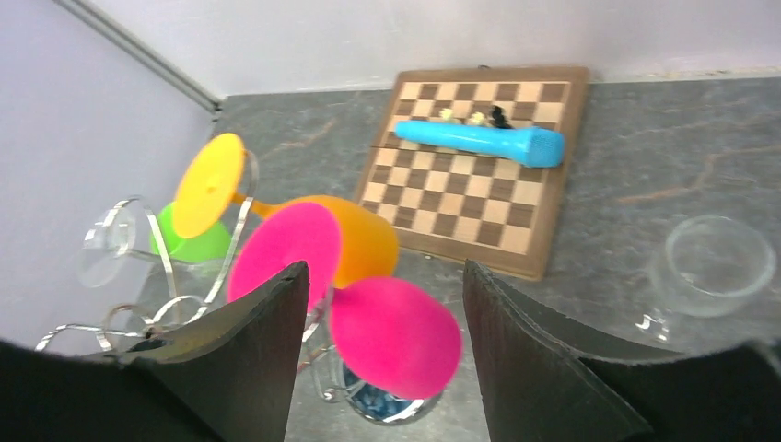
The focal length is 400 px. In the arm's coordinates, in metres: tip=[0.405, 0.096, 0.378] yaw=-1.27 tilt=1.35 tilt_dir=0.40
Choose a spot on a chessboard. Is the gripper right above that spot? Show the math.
Chessboard: at (467, 204)
Going straight down, the gripper lands at: (525, 361)
Error right in the image ≈ -0.042 m
Error up in the image ≈ 0.194 m
Image right, in the arm's axes = (cos(yaw), sin(yaw)) = (cos(-1.27), sin(-1.27)) = (0.296, -0.955)
Image up, in the arm's axes = (-sin(yaw), cos(yaw)) = (0.955, 0.296)
Move = error right × image right + error up × image up = -0.042 × (0.296, -0.955) + 0.194 × (0.955, 0.296) = (0.173, 0.098) m
Target = tip + move = (0.405, 0.096) + (0.173, 0.098) = (0.578, 0.194) m
Length of the move = √(0.173² + 0.098²) = 0.199 m
Lined up (within 0.02 m)? 0.199 ≥ 0.02, so no
